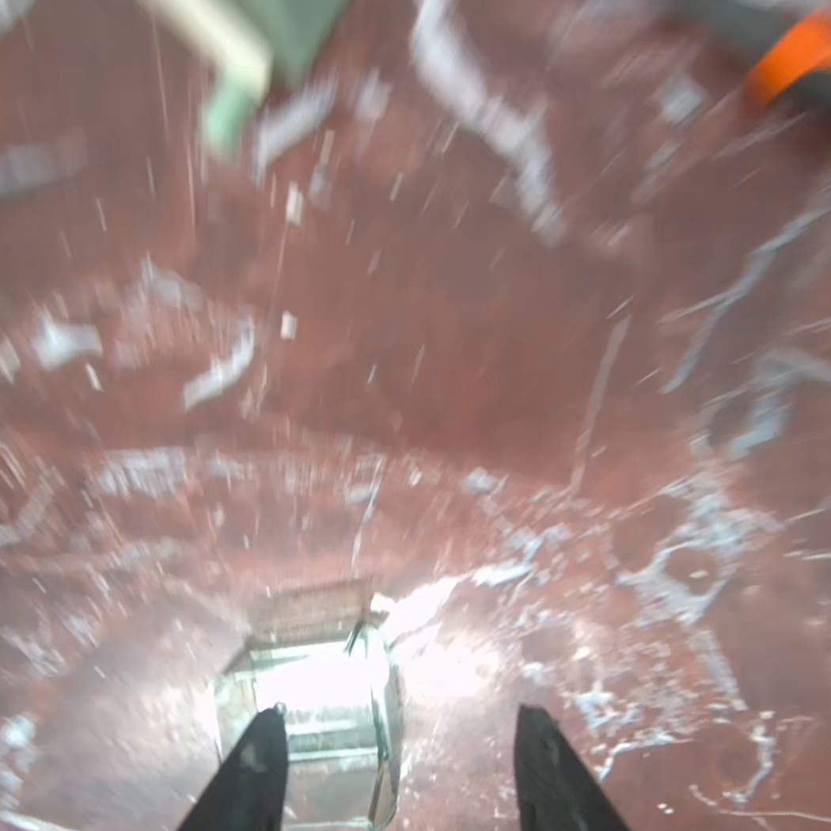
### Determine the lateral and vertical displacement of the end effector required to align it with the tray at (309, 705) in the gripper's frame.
35 mm to the left / 88 mm down

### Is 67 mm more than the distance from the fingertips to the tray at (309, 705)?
no

